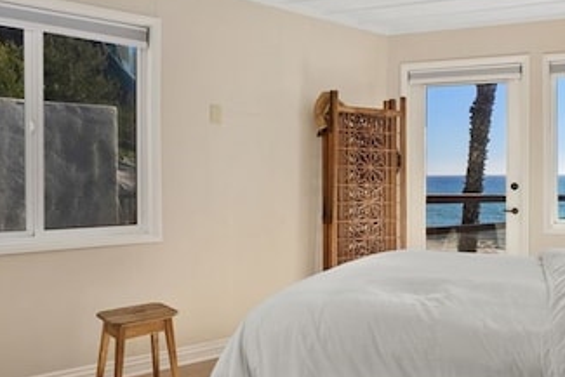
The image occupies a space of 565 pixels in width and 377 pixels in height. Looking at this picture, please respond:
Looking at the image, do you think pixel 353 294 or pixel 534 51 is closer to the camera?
pixel 353 294

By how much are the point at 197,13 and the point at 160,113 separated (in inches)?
28.0

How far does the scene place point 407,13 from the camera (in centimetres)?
468

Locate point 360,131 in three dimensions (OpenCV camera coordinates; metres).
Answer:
(0.60, -0.44, 4.91)

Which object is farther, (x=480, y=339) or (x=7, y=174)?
(x=7, y=174)

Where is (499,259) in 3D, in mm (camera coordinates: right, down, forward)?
(1045, 343, 3025)

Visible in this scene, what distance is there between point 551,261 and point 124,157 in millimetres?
2477

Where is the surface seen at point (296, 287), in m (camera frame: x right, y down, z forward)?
(0.06, 0.36, 2.38)

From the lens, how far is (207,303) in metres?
4.23

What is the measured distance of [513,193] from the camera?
4867 millimetres

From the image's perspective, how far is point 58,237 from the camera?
12.0 feet

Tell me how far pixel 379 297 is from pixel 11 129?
2290 millimetres

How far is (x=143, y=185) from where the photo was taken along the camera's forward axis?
396 cm

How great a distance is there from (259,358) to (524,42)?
3.60m

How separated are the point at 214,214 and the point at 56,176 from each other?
100cm

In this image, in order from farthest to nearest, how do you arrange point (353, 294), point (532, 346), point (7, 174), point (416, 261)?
point (7, 174), point (416, 261), point (353, 294), point (532, 346)

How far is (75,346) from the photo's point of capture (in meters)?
3.66

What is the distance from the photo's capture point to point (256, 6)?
4.48m

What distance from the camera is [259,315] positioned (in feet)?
7.48

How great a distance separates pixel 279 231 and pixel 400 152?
123 centimetres

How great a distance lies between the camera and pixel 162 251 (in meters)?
4.00

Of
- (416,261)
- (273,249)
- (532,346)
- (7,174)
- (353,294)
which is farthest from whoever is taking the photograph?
(273,249)
